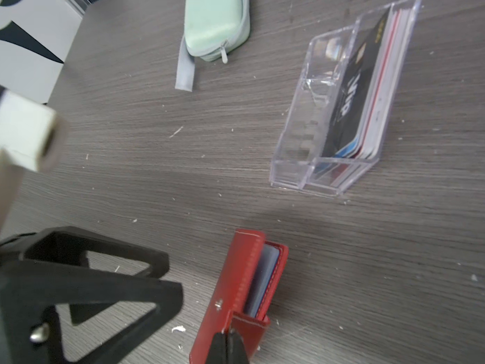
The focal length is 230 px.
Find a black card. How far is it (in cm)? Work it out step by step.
Location: (342, 142)
Endpoints: (339, 157), (369, 32)
Span in the image = √((369 - 339)² + (157 - 32)²) = 129 px
Real span ≈ 8.7 cm
Depth = focal length · real span / span in the image = 230 · 8.7 / 129 = 15.5 cm
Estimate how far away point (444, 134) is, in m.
0.164
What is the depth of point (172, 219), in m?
0.259
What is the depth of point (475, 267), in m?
0.138
